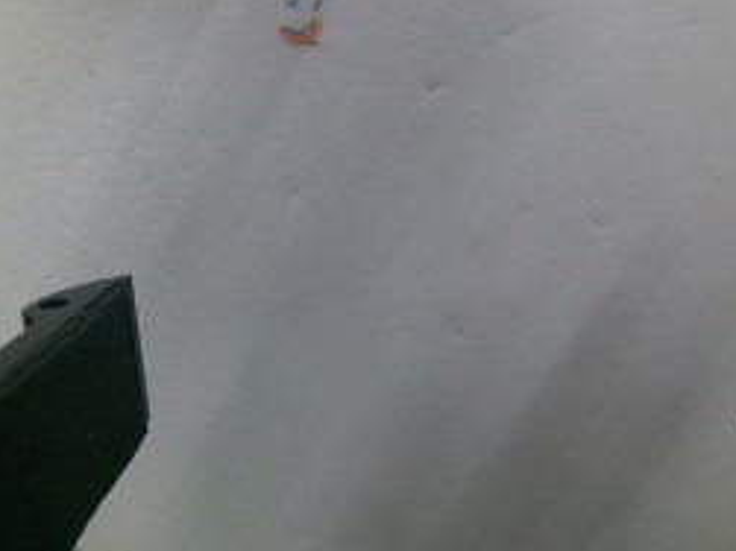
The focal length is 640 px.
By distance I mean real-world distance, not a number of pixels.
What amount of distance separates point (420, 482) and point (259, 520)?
0.124 feet

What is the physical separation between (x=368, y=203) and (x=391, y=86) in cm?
2.4

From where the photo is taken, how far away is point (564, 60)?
11.9 centimetres

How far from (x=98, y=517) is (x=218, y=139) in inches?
3.63

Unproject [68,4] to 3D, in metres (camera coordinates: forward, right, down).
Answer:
(0.135, -0.064, -0.058)

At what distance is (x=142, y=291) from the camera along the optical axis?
0.140 m

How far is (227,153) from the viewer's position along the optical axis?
0.133 m

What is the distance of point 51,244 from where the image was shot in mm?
143

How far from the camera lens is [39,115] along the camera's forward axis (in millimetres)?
139

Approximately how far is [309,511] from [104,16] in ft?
0.378

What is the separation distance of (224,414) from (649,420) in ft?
0.291

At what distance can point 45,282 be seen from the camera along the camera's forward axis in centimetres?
14.4

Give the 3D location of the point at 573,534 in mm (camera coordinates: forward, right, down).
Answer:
(130, 42, 53)

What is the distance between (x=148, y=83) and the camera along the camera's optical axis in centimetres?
13.4

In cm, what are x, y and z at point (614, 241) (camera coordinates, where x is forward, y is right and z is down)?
(12.1, 4.8, -0.7)

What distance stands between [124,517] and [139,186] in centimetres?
7.6

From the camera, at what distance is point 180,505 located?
0.475ft

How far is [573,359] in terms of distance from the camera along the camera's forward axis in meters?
0.126
